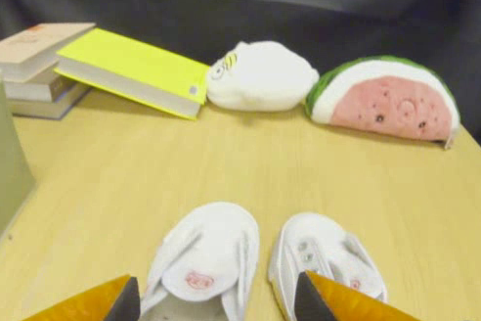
From the camera's viewpoint, would 'go right of the watermelon-slice plush' be a good hint for finding the yellow-green book?
=> no
If the watermelon-slice plush should be pushed away from the yellow-green book, do the fingers go on its right or left side in the camera image?
=> left
